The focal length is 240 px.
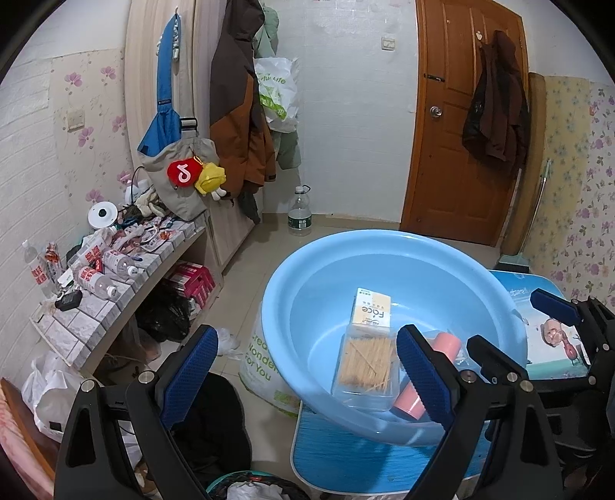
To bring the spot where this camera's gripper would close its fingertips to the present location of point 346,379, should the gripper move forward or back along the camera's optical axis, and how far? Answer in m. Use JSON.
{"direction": "forward", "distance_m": 0.074}

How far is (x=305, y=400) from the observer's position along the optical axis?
0.12 meters

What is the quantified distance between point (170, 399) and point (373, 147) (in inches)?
58.78

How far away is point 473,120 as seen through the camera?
92.8cm

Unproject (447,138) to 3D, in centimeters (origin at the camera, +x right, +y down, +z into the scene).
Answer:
(87.7, -75.3, 112.5)

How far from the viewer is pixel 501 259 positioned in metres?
1.15

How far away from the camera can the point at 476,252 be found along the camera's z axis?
1.40m

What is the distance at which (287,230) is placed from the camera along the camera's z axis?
158.2 cm

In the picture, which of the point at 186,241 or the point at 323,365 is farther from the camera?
the point at 186,241

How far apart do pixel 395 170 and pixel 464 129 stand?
1.845ft

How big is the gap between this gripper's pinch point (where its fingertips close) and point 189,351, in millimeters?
68

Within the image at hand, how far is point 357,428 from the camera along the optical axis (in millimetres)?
101

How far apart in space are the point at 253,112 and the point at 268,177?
0.34m

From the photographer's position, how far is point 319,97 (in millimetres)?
1143

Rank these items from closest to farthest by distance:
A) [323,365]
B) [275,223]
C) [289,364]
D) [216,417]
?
1. [289,364]
2. [323,365]
3. [216,417]
4. [275,223]

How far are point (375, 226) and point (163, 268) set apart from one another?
1336mm

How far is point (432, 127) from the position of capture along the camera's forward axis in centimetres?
111.2

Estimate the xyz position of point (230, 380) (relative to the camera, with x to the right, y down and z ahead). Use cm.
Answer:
(-26.4, 42.1, 71.5)

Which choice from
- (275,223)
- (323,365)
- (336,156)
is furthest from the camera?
(275,223)

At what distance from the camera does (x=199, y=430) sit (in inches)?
19.22

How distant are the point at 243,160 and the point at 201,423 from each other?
919 millimetres

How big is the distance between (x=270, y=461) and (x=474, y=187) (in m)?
1.82

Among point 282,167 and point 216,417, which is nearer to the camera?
point 216,417

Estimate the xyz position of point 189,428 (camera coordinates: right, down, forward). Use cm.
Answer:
(-33.3, 47.9, 48.2)

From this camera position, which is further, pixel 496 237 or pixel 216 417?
pixel 496 237

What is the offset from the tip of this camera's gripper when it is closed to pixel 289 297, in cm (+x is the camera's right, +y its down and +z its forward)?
(-1.6, -0.1, 8.3)

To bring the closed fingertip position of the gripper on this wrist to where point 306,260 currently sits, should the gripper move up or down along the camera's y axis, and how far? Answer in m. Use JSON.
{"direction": "up", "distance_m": 0.034}
